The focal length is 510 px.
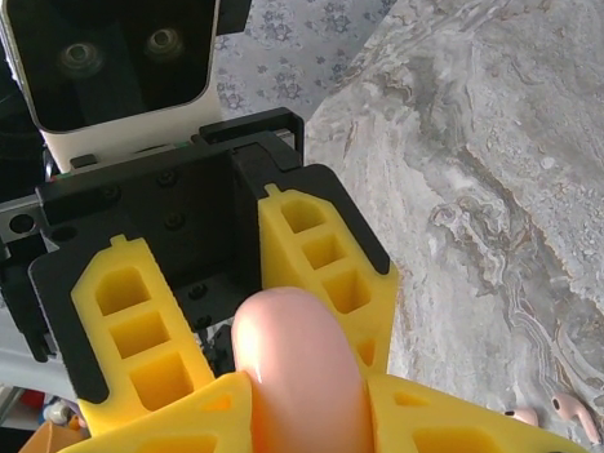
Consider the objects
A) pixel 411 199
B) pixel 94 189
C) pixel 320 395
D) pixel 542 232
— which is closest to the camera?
pixel 320 395

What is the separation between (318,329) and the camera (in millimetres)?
90

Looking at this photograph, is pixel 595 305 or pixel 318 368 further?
pixel 595 305

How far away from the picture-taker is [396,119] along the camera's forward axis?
55.1 centimetres

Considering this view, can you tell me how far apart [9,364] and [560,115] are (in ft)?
1.637

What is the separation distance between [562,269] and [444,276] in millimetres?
98

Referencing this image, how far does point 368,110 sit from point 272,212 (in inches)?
19.51

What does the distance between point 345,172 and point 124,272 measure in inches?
19.06

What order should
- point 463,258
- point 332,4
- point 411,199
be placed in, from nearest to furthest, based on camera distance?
point 463,258 < point 411,199 < point 332,4

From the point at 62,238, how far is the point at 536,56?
43.3cm

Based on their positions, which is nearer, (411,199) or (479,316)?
(479,316)

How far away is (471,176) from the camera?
17.28 inches

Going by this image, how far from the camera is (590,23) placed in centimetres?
40.1

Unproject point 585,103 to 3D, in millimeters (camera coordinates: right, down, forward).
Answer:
(217, -94, 378)

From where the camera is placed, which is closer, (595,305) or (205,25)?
(205,25)

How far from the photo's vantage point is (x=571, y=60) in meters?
0.403

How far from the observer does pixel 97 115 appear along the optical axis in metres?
0.119

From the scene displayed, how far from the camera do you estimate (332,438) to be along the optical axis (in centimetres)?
8.0

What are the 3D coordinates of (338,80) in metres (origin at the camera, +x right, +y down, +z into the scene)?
(0.050, -0.200, 0.683)

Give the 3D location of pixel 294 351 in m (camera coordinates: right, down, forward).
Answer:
(-0.001, 0.021, 0.086)

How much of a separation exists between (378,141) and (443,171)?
11.3 cm

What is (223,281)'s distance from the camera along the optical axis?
0.164 m

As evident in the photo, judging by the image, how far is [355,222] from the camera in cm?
13.2
